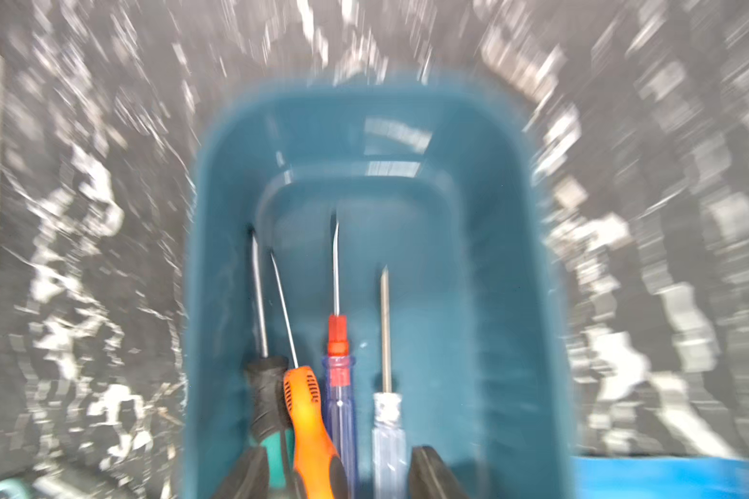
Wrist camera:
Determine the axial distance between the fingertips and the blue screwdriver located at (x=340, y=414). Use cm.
Approximately 7.2 cm
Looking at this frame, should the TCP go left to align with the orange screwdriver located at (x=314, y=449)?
Yes
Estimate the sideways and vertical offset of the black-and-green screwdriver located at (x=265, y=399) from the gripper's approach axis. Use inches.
Left 1.6 in, down 1.8 in
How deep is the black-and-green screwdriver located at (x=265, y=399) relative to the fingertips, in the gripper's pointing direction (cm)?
Approximately 6.8 cm
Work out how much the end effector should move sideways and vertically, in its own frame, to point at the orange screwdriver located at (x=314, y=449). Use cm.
Left 1.4 cm, down 6.1 cm
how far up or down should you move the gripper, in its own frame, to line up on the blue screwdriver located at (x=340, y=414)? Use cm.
Down 6.0 cm
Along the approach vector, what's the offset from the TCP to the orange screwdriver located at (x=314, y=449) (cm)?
Approximately 5.1 cm
